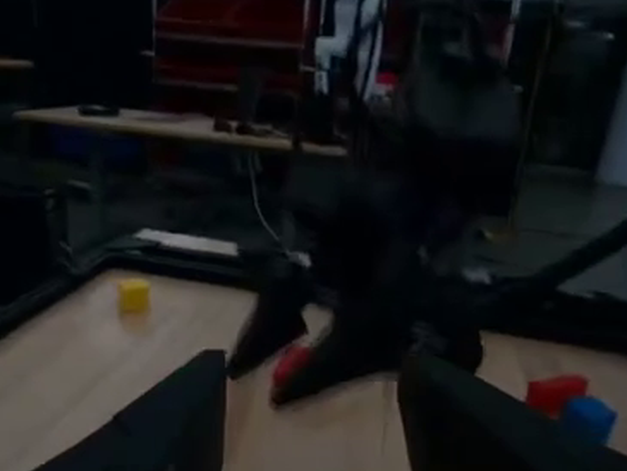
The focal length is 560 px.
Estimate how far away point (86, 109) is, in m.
3.219
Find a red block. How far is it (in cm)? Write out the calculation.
Position in the image: (552, 391)
Opposite edges: (526, 396), (581, 396)
Apparent size = 581 - 526 = 55 px
True size ≈ 5.0 cm
Distance from the camera = focal length × true size / apparent size = 560 × 5.0 / 55 = 50.9 cm
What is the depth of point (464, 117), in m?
0.315
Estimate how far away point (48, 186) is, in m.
2.507
